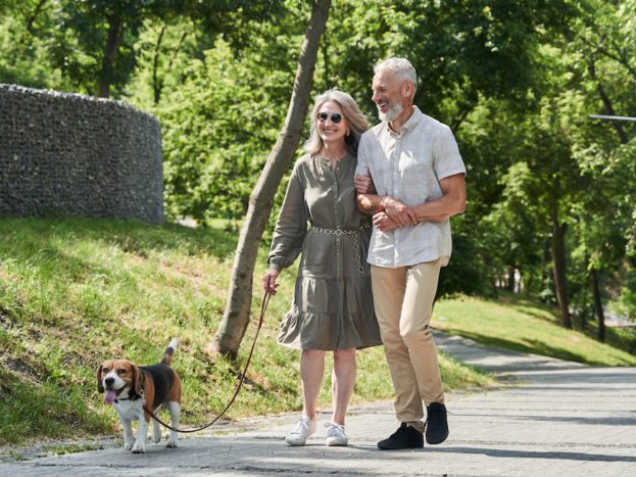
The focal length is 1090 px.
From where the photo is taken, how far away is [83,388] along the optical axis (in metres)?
9.90

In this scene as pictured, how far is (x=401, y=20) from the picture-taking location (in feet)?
77.0

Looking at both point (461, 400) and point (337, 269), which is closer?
point (337, 269)

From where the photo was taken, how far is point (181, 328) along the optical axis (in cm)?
1312

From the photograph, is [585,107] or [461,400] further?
[585,107]

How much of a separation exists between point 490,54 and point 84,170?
358 inches

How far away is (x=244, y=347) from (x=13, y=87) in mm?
7360

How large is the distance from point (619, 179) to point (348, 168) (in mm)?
27871

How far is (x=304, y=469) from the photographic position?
5781 mm

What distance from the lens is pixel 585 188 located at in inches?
1479

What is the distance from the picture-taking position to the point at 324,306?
716cm

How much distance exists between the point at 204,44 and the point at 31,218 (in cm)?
2688

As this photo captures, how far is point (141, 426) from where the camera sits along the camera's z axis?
699 cm

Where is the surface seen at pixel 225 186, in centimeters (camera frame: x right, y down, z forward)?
(-274, -154, 3216)

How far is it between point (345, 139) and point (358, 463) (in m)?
2.34

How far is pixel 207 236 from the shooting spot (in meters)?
21.0

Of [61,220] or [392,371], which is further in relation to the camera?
[61,220]

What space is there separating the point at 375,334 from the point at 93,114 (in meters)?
13.9

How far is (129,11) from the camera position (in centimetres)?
2186

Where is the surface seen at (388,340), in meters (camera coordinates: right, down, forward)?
(0.44, 0.64, 6.79)

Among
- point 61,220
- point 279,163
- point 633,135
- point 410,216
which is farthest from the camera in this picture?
point 633,135

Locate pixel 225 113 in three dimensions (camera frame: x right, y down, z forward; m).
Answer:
(-2.79, -3.74, 32.66)

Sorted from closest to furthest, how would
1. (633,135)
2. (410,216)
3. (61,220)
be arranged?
(410,216) → (61,220) → (633,135)
